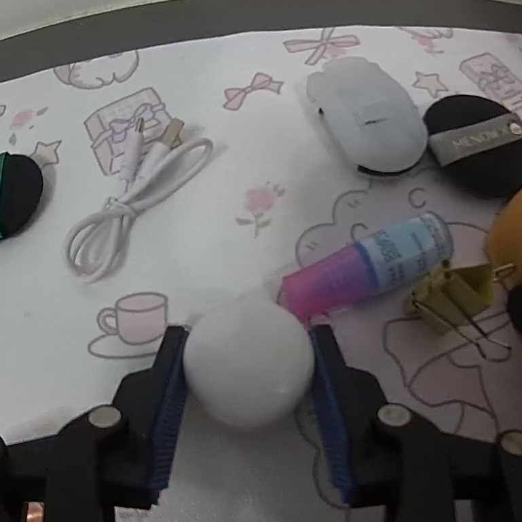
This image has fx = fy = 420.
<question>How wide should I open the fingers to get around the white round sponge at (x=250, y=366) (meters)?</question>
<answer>0.034</answer>
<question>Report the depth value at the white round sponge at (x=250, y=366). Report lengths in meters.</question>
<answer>0.102</answer>
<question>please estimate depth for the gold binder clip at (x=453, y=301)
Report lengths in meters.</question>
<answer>0.112</answer>
